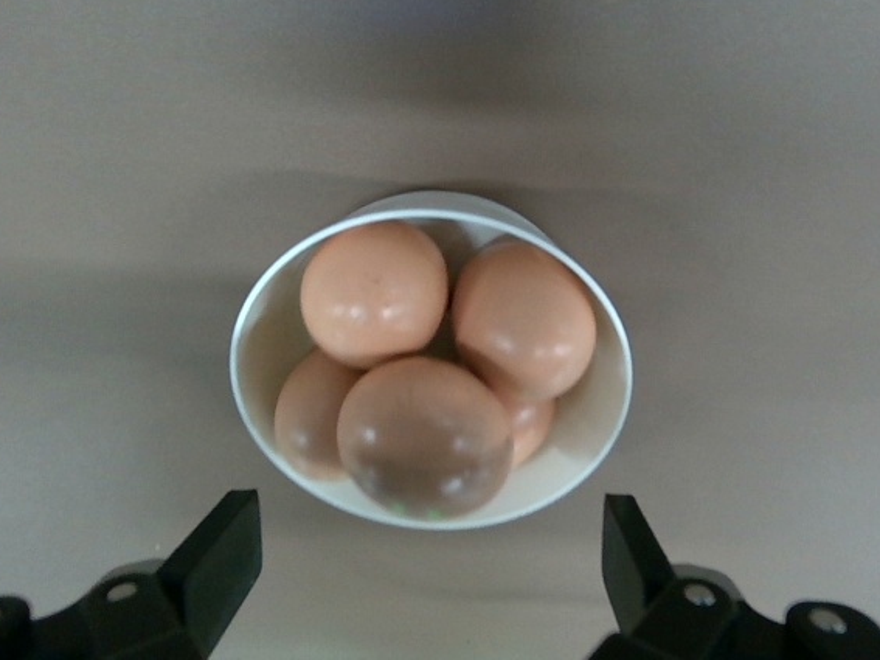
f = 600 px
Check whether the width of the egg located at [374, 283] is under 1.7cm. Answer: No
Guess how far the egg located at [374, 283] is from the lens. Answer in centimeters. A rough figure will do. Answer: 16
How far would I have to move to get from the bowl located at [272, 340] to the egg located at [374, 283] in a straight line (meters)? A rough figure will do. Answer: 0.05
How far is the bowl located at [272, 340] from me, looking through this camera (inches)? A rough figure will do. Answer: 8
